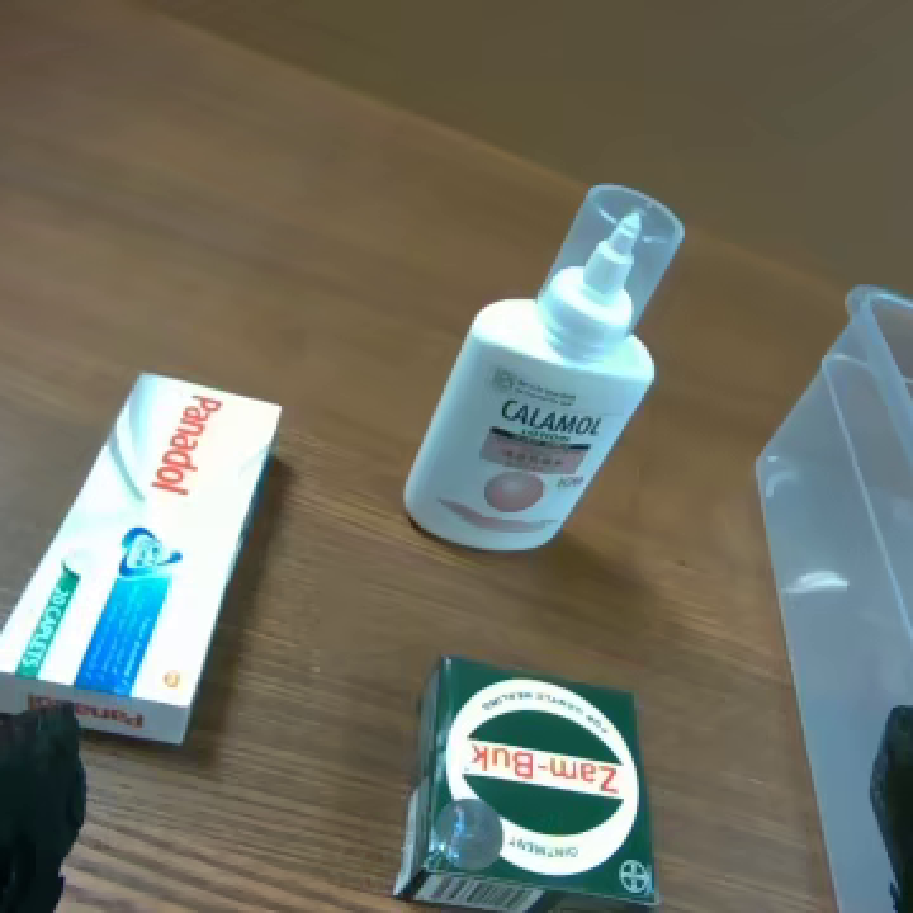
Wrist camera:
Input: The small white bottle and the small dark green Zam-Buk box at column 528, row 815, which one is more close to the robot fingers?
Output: small dark green Zam-Buk box
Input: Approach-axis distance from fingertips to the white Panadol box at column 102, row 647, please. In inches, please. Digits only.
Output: 3.9
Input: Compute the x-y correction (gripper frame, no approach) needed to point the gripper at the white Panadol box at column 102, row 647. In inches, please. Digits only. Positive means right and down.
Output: (-3.9, 2.6)
